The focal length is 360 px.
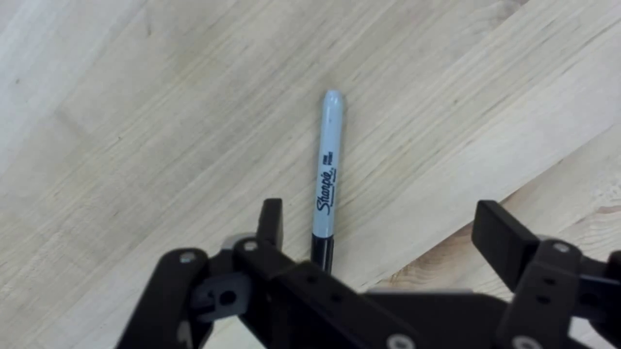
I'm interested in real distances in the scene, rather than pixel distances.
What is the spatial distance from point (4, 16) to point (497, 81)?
0.258 meters

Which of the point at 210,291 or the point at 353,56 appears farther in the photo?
the point at 353,56

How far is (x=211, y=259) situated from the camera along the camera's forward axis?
115 millimetres

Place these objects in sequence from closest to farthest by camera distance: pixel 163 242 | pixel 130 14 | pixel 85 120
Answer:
pixel 130 14 < pixel 85 120 < pixel 163 242

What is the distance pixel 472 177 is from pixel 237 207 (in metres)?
0.141

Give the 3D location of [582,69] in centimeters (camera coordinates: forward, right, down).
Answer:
(18.5, 14.1, -5.5)

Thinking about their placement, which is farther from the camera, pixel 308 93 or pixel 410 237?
pixel 410 237

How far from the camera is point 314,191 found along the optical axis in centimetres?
21.5

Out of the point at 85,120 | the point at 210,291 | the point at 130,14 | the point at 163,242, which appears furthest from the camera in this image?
the point at 163,242

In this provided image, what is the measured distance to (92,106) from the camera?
199 mm

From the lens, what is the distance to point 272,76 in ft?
0.625

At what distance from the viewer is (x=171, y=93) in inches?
7.70

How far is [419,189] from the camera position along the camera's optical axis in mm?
213

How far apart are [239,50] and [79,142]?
110 mm

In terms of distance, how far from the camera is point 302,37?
18.3cm

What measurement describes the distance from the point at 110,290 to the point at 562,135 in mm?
301

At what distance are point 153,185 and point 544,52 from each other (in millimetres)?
229

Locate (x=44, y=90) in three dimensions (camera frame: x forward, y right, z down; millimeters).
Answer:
(197, -148, -47)

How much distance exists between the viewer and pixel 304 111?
0.197 m

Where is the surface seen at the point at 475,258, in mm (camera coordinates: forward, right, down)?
(229, 105, 53)

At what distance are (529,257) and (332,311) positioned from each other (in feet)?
0.272

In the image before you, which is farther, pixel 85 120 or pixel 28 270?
pixel 28 270

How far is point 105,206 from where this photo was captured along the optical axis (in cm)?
22.3
